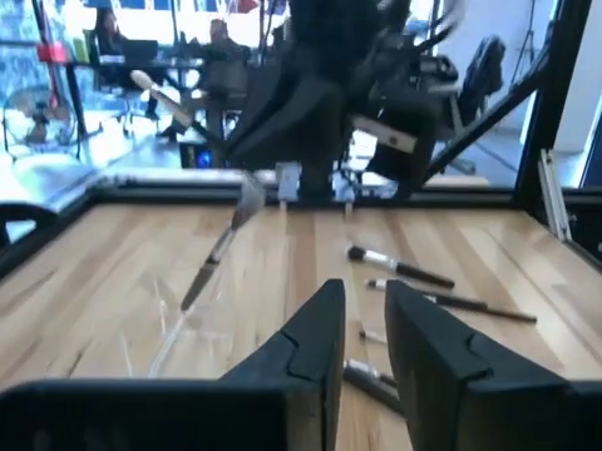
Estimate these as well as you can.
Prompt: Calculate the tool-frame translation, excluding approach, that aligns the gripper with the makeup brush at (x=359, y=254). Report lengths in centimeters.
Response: right by 2.6cm, down by 15.3cm

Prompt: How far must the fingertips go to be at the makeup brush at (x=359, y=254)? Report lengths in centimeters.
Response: 41.2cm

